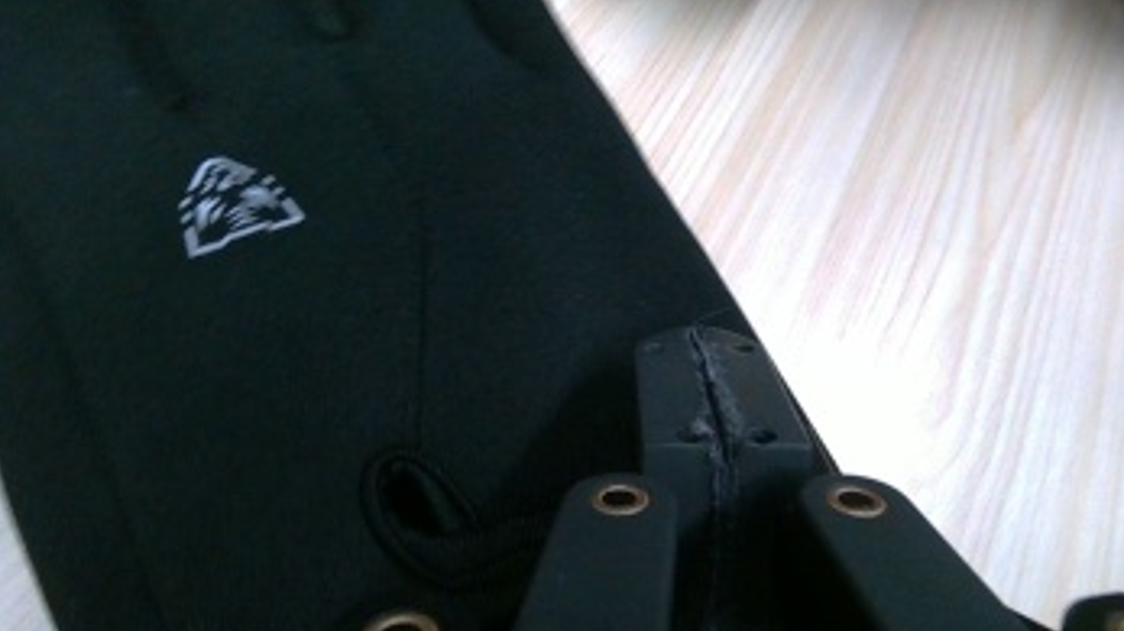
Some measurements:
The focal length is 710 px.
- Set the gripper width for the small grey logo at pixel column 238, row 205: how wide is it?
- 1.5 cm
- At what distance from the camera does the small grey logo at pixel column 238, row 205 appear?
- 10.8 cm
